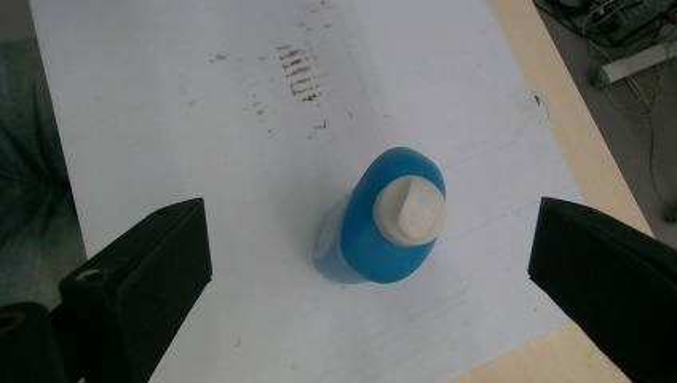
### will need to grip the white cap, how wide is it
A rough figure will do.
Best guess: 3 centimeters.

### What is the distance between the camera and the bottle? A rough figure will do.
16 centimeters or so.

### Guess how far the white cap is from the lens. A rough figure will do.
15 centimeters, roughly.

